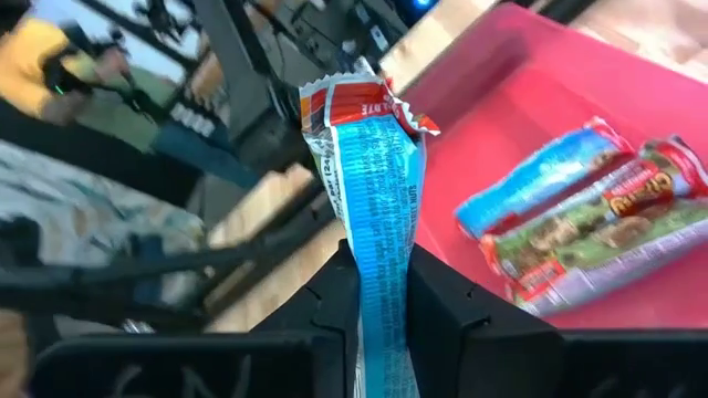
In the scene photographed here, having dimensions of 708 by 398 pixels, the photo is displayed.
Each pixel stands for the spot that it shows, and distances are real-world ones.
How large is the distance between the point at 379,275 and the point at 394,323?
0.042ft

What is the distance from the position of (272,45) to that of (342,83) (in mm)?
2313

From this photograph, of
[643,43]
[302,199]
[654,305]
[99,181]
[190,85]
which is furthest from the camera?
[99,181]

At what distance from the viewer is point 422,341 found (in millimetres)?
82

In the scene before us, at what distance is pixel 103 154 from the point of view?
9.205 ft

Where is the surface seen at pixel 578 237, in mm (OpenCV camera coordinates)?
(140, 26, 221)

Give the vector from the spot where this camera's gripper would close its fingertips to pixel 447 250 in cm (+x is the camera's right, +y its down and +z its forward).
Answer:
(7.2, 2.9, 20.2)

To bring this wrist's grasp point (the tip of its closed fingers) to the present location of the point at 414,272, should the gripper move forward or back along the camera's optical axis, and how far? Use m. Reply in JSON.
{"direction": "back", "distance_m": 0.024}

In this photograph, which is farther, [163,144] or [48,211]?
[48,211]

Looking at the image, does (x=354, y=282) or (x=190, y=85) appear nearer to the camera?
(x=354, y=282)

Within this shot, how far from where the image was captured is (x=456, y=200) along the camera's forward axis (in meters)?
0.325

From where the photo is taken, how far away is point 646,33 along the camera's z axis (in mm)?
265

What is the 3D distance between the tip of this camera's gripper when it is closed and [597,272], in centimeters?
16.1

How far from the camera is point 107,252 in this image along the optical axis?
2375mm

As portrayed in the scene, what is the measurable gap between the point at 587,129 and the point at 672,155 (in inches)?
2.30

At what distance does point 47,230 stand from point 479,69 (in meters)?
2.839

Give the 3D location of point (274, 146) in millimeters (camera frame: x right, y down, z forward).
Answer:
(-70, -45, 332)

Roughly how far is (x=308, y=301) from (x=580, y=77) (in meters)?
0.289

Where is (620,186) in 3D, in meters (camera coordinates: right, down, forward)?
(0.160, -0.006, 0.212)

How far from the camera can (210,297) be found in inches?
21.85

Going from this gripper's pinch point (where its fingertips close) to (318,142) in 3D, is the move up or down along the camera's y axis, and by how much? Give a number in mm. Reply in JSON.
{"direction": "up", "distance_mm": 31}

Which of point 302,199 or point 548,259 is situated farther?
point 302,199

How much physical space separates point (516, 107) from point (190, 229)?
10.238 ft

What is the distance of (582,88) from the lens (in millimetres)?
273

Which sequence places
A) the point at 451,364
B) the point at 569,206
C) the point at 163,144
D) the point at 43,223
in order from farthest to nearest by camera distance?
the point at 43,223 → the point at 163,144 → the point at 569,206 → the point at 451,364

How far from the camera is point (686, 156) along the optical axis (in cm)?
19.9

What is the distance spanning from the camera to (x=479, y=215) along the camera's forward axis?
0.272 meters
